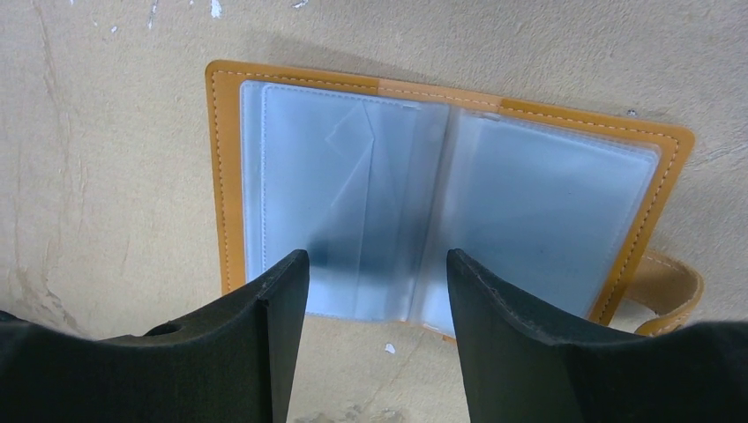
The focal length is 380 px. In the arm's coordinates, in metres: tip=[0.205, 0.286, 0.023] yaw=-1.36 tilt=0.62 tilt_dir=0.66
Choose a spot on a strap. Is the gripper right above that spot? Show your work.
Strap: at (666, 286)
Going straight down, the gripper lands at: (378, 254)
Error right in the picture ~ 0.102 m
Error up in the picture ~ -0.002 m
Picture right, in the arm's axes = (cos(yaw), sin(yaw)) = (cos(-1.36), sin(-1.36)) = (0.209, -0.978)
Picture up, in the arm's axes = (-sin(yaw), cos(yaw)) = (0.978, 0.209)
Move = error right * picture right + error up * picture up = 0.102 * (0.209, -0.978) + (-0.002) * (0.978, 0.209) = (0.019, -0.100) m
Goal = tip + move = (0.205, 0.286) + (0.019, -0.100) = (0.224, 0.186) m
Length of the move = sqrt(0.019**2 + (-0.100)**2) = 0.102 m
Lined up (within 0.02 m)? 0.102 >= 0.02, so no
